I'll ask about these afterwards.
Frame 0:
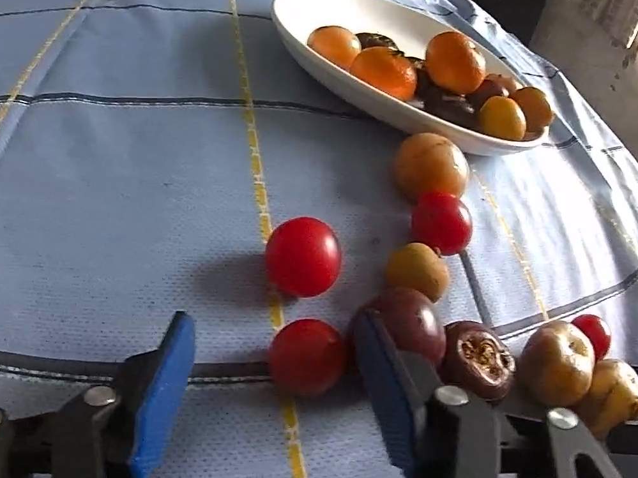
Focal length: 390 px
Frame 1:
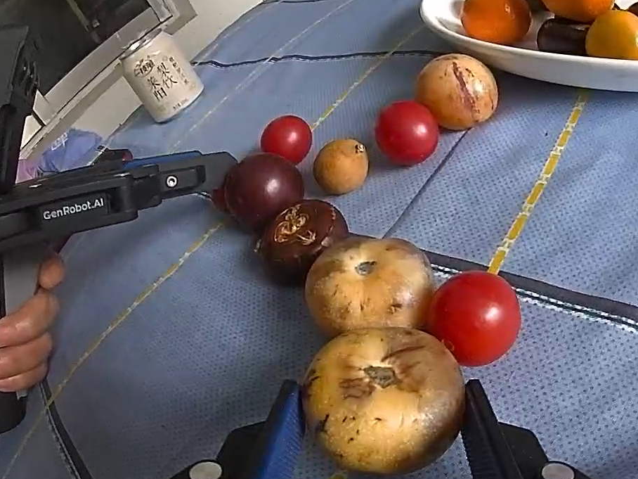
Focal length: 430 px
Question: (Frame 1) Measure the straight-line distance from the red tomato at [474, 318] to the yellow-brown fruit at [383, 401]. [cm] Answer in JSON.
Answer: {"value_cm": 3.9}

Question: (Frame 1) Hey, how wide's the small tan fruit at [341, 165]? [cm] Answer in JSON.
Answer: {"value_cm": 2.8}

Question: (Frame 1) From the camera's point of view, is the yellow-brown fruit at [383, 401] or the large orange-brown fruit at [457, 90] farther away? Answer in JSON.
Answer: {"value": "large orange-brown fruit"}

